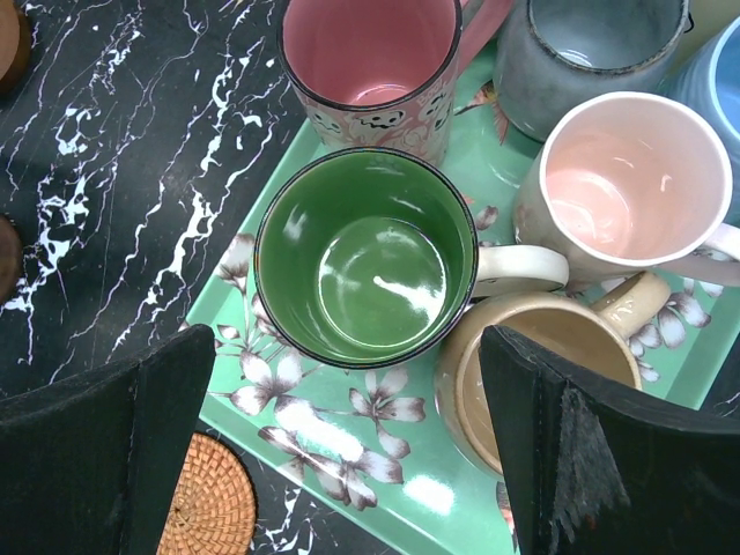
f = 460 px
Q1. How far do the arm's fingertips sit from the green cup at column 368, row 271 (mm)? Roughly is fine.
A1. 154 millimetres

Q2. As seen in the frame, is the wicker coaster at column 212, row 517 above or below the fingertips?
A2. Below

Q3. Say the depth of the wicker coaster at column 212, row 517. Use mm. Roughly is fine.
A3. 303 millimetres

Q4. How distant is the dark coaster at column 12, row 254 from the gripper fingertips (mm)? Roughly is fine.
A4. 330 millimetres

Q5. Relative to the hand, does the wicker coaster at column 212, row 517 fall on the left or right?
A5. Left

